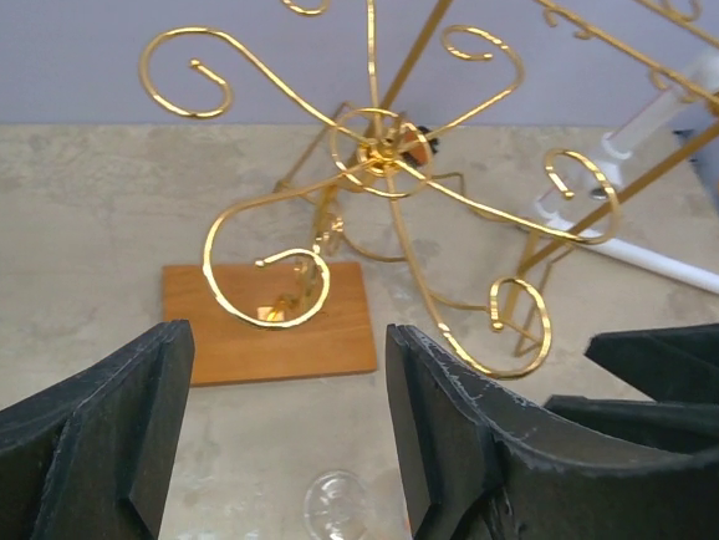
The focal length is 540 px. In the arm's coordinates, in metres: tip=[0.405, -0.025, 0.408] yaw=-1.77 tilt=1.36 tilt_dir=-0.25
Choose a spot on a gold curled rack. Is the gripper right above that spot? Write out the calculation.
Gold curled rack: at (393, 141)
Spot straight below the gripper: (194, 479)
Offset right in the image: about 0.065 m
Offset up in the image: about 0.132 m
Image right, in the arm's axes = (cos(yaw), sin(yaw)) = (cos(-1.77), sin(-1.77)) = (-0.198, -0.980)
Image up, in the arm's axes = (-sin(yaw), cos(yaw)) = (0.980, -0.198)
Move = offset right * image right + offset up * image up = 0.065 * (-0.198, -0.980) + 0.132 * (0.980, -0.198) = (0.116, -0.090) m
New position = tip + move = (0.405, -0.025) + (0.116, -0.090) = (0.521, -0.115) m
Length of the move = sqrt(0.116^2 + (-0.090)^2) = 0.147 m
Lined up (within 0.02 m)? 0.147 >= 0.02, so no
